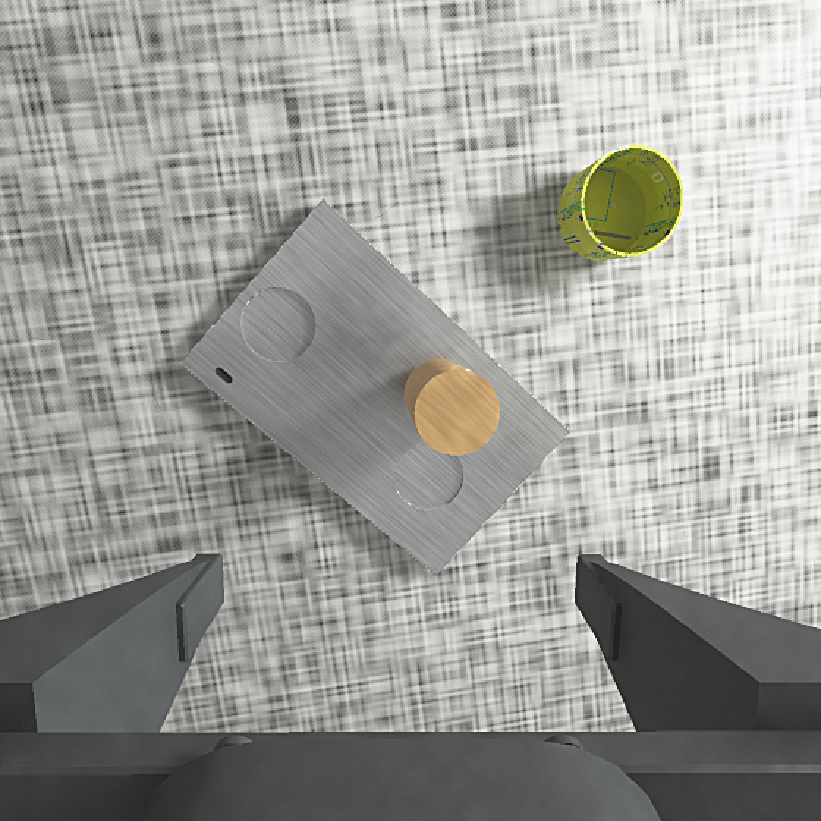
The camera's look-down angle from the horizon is 79 degrees.
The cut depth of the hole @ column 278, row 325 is 0.004 m.
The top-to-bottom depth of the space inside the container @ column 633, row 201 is 0.039 m.
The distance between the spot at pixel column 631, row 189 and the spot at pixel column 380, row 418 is 0.212 m.
